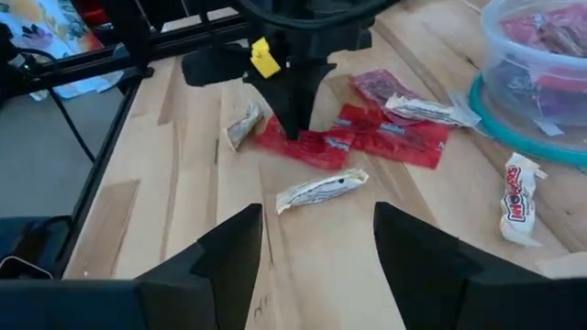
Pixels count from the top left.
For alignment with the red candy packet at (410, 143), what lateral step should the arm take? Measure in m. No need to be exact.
0.10 m right
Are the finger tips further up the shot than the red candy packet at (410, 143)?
no
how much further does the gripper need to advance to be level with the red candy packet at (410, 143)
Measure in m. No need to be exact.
0.18 m
